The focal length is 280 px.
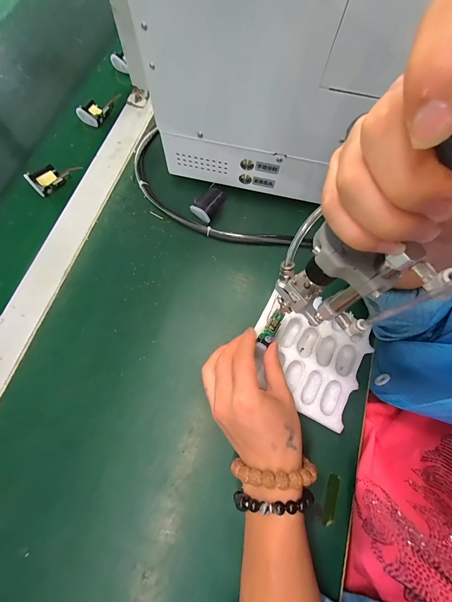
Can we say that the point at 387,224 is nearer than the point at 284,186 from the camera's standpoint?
Yes

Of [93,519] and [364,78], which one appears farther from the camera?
[93,519]

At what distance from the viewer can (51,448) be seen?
29.9 cm

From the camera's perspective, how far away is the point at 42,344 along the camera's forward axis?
12.77 inches

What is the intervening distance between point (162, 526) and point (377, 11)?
1.526 feet

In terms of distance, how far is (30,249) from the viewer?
38.4 cm

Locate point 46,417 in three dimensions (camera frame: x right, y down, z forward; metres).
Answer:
(-0.200, 0.130, 0.306)

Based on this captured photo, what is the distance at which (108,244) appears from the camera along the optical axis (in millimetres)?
373

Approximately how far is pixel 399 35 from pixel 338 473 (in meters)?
0.392

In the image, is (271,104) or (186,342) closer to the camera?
(271,104)

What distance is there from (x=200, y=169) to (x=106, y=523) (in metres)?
0.425

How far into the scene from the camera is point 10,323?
330 mm

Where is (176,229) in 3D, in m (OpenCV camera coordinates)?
(-0.069, -0.099, 0.383)

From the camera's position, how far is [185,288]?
1.167ft

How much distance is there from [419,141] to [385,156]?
0.017m

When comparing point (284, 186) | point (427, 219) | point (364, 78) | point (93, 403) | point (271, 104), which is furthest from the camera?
point (284, 186)

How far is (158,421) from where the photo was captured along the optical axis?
309mm

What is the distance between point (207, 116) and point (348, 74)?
0.142m

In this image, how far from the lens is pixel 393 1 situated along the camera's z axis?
185 millimetres

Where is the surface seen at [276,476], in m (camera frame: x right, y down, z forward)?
(0.042, 0.147, 0.230)

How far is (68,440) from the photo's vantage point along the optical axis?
0.991 ft

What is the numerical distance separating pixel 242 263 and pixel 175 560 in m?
0.327

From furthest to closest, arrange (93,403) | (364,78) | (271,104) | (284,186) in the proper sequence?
(284,186), (93,403), (271,104), (364,78)
